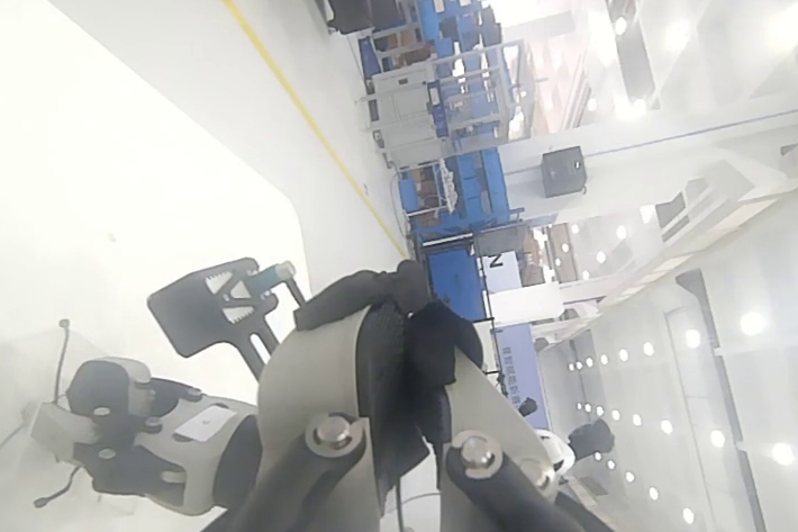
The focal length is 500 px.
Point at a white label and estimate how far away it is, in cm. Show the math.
Pixel: (198, 429)
Opposite edges: (185, 438), (231, 408)
Size in pixels = √((231 - 185)² + (438 - 408)²) = 55 px
Physical size ≈ 3.1 cm
Distance from the camera = focal length · physical size / size in pixels = 500 · 3.1 / 55 = 28.2 cm
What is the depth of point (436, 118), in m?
5.413
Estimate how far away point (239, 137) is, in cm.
233.2
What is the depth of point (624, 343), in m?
6.824
